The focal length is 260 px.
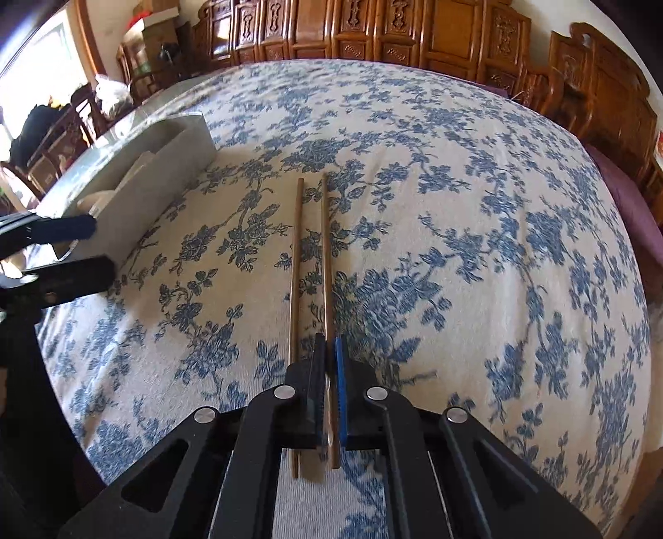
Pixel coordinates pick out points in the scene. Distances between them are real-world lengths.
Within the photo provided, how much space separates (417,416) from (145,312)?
182 mm

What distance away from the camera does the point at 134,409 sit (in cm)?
11.3

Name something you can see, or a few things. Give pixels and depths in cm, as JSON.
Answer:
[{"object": "metal tray", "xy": [166, 158], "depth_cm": 17.9}]

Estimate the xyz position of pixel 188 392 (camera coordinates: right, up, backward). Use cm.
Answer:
(-8.2, -6.5, -12.1)

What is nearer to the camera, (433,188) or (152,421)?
(152,421)

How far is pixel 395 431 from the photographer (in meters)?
0.06

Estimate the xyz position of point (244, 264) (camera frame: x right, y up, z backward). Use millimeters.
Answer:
(-57, 10, -163)

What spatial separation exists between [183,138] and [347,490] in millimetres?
294

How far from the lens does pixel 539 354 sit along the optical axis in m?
0.12

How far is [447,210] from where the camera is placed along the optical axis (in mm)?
177

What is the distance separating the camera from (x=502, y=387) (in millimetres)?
110

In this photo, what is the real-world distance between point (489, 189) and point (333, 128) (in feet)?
0.58

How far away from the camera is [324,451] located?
104 mm

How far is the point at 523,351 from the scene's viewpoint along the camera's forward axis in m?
0.12

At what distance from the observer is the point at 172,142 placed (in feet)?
0.58

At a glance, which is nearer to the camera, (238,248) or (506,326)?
(506,326)

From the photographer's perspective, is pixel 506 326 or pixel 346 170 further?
pixel 346 170

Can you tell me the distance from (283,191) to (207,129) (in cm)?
12.5
